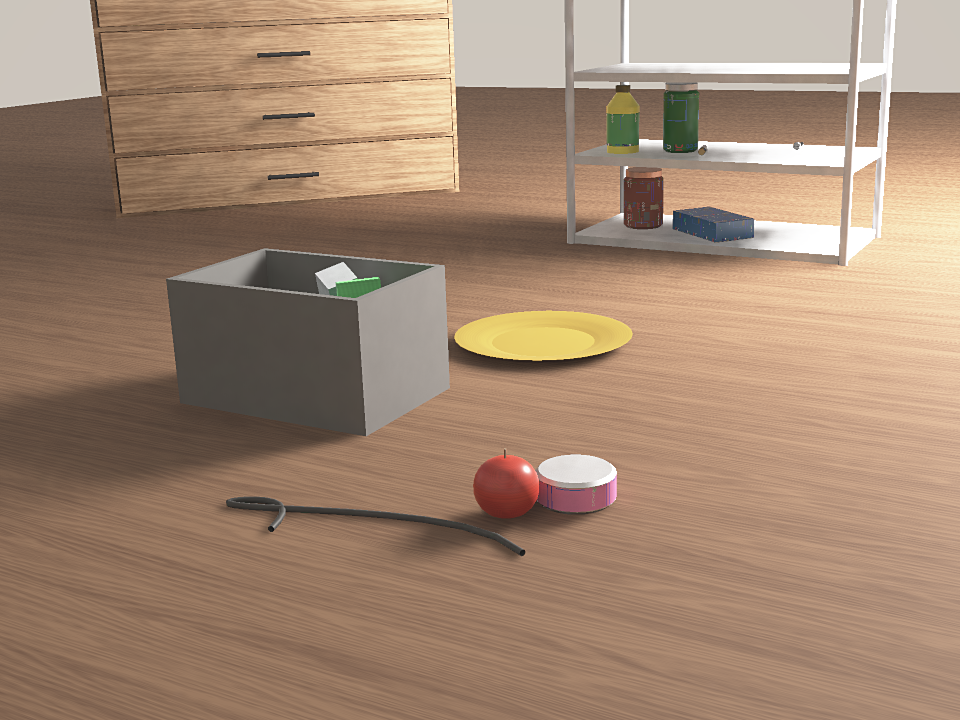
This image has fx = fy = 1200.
Query: Work out how far the point at x=392, y=326 is from the camera's viewpoint. Answer in a sentence.
Result: Looking through the camera, the point at x=392, y=326 is about 1.48 m away.
Query: Tell me how far into the scene the plate at x=543, y=335 sits, measured from the camera. Answer in a sentence.
Result: The plate at x=543, y=335 lies at roughly 1.84 m from the camera.
Query: delta depth the point at x=514, y=357 vs the can at x=576, y=484? Answer in a sentence.
Result: Relative to the camera, the point at x=514, y=357 is deeper than the can at x=576, y=484 by 0.49 m.
